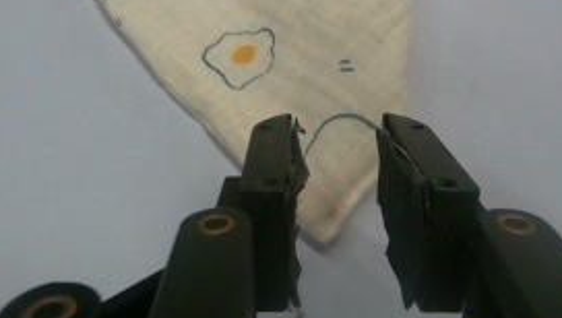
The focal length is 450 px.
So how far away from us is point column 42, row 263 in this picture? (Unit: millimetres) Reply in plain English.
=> It's roughly 147 millimetres from the lens.
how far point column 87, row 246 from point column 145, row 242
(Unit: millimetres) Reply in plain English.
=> About 19 millimetres apart.
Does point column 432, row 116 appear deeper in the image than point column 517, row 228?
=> Yes
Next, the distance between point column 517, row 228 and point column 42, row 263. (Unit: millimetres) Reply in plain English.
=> They're about 138 millimetres apart.
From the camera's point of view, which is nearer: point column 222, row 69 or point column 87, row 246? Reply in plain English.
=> Point column 87, row 246, by the look of it.
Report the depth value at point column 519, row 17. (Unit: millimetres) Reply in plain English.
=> 170 millimetres from the camera.
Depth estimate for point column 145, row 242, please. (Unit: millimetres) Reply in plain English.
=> Approximately 147 millimetres.
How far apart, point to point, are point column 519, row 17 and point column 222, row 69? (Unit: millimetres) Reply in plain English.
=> My estimate is 119 millimetres.
